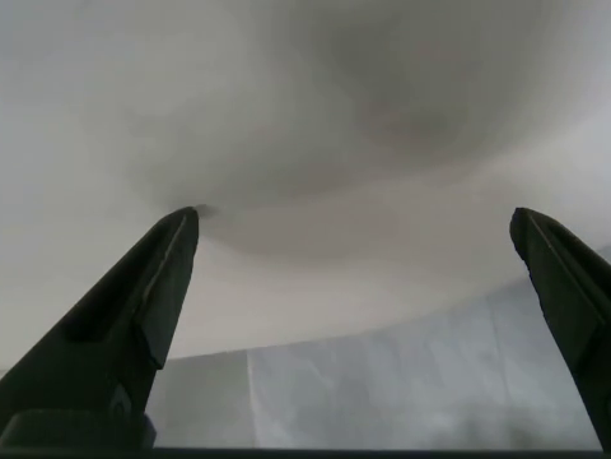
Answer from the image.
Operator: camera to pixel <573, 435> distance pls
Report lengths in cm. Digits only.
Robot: 52
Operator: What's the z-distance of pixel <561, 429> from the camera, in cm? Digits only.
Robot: 53
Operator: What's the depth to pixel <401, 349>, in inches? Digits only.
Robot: 28
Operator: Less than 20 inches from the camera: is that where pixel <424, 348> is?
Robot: No.
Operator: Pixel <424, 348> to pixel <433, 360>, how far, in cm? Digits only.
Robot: 2
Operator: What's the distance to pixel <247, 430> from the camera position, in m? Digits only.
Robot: 0.88
